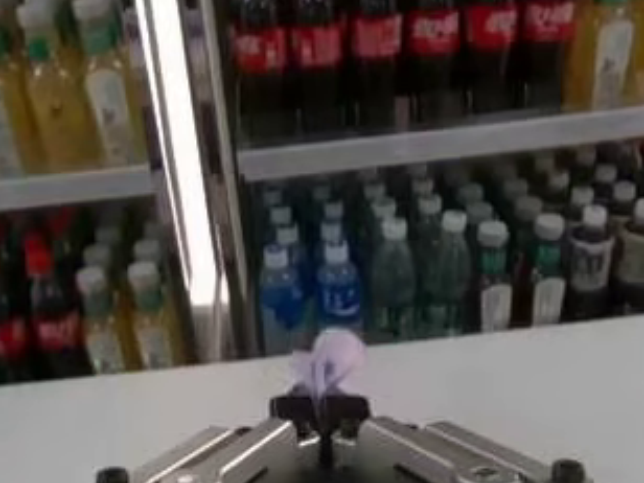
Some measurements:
[INFO] pixel (306, 214) z distance from camera: 109.0 cm
[INFO] depth to pixel (239, 387): 36.0 cm
[INFO] measured distance pixel (1, 220) to pixel (262, 1): 53.4 cm
[INFO] depth reading for pixel (1, 220): 103.6 cm
[INFO] pixel (571, 318) camera distance: 100.3 cm
[INFO] depth margin pixel (187, 327) over pixel (262, 1): 17.4 cm
[INFO] pixel (57, 139) depth value: 86.6 cm
[INFO] pixel (306, 214) to pixel (187, 327) dist: 25.7 cm
